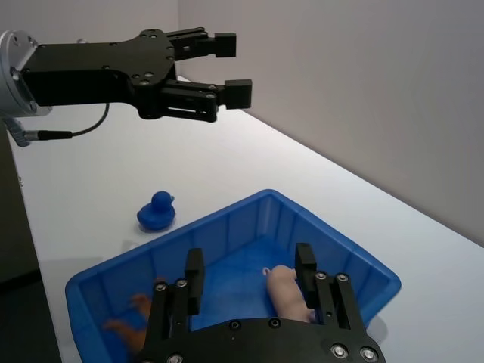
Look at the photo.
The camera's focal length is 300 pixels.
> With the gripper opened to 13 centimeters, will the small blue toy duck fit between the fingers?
yes
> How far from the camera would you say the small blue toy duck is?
39.6 centimeters
